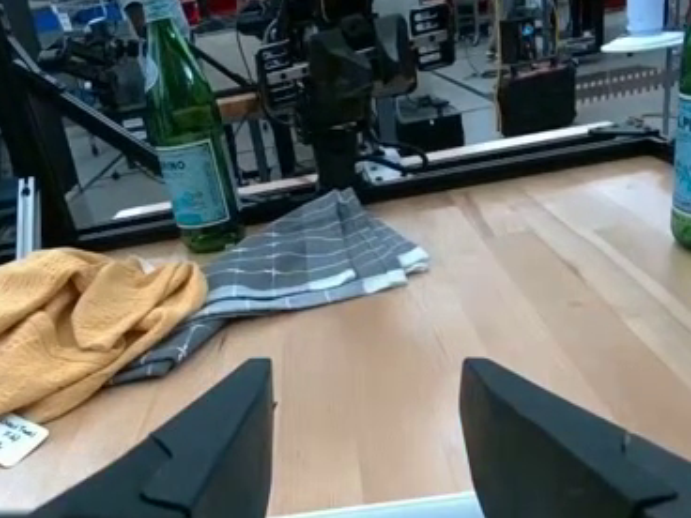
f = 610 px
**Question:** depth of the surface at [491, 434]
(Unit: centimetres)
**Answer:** 9.3

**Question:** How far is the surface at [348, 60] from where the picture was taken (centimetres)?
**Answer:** 52.0

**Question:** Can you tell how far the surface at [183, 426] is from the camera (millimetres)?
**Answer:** 77

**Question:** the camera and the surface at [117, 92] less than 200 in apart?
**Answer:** Yes

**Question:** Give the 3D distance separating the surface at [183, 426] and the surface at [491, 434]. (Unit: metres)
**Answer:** 0.046

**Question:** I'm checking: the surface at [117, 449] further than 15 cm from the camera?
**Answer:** Yes

